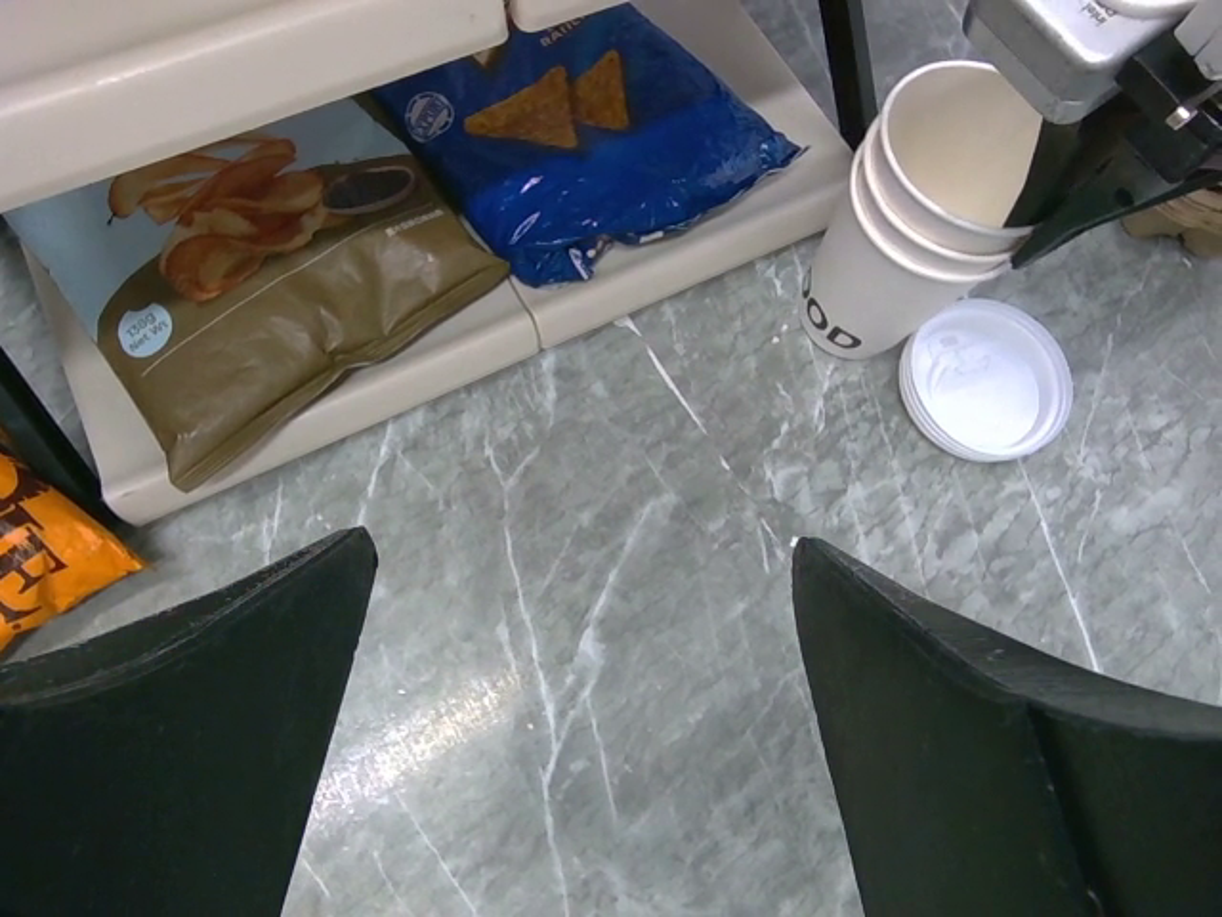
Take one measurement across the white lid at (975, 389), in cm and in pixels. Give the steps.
Real size: about 9.3 cm
Edges: (920, 427), (1052, 339)
Size in the image = sqrt((1052 - 920)^2 + (427 - 339)^2) = 159 px
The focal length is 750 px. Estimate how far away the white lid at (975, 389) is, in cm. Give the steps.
Distance from the camera = focal length * real size / size in the image = 750 * 9.3 / 159 = 43.9 cm
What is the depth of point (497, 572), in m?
0.384
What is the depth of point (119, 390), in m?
0.378
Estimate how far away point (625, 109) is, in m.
0.417
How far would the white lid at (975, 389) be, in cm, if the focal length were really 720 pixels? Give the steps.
Distance from the camera = focal length * real size / size in the image = 720 * 9.3 / 159 = 42.1 cm
